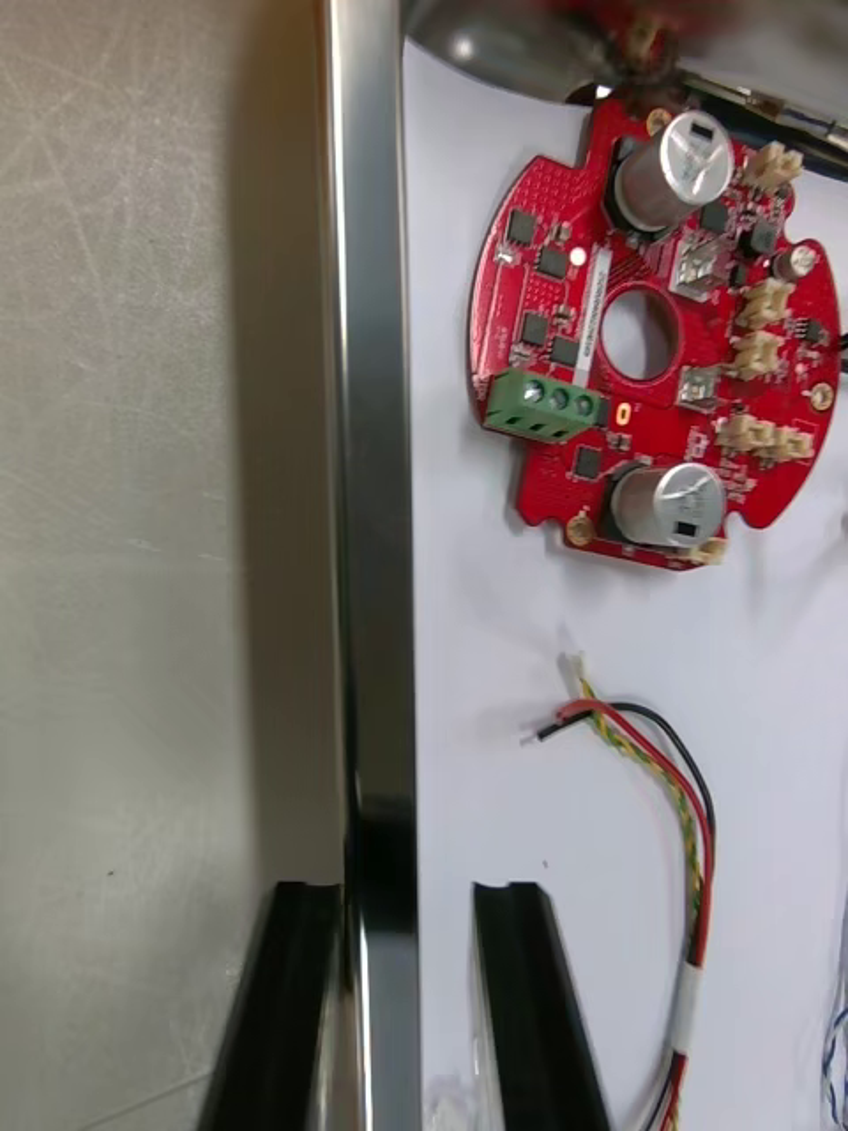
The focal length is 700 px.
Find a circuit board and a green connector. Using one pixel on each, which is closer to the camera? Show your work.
Circuit board: pixel (751, 379), depth ~ 15.2 cm
Green connector: pixel (516, 402), depth ~ 12.4 cm
Depths: 12.4 < 15.2
Closer to the camera: green connector
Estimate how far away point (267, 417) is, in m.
0.118
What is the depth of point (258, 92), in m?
0.111
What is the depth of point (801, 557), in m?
0.190
